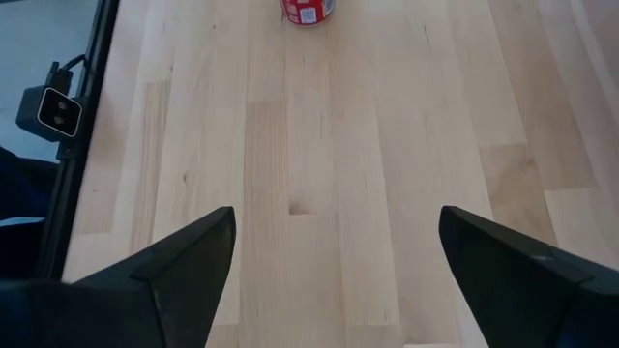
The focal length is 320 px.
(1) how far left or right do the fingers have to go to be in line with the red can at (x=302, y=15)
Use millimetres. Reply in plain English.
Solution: Taken left-right from the claw, the red can at (x=302, y=15) is located 18 mm to the left.
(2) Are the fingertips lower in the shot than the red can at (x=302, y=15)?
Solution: Yes.
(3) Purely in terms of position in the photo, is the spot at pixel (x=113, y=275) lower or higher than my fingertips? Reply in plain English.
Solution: In the photo, the spot at pixel (x=113, y=275) appears lower than the fingertips.
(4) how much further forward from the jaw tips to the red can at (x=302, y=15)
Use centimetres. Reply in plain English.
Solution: Ignoring sideways offset, the red can at (x=302, y=15) is ahead of the fingertips along the approach axis by 30.9 cm.
